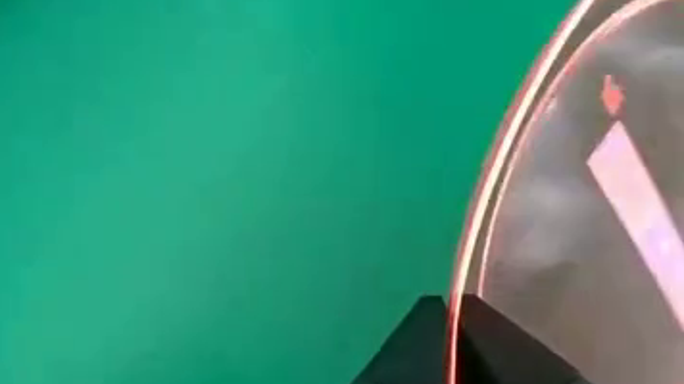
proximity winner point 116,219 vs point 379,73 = Point 116,219.
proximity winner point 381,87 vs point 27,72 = Point 27,72.
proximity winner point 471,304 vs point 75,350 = Point 471,304.
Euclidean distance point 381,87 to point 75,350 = 13.0 centimetres.
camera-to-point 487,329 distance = 8.6 centimetres.
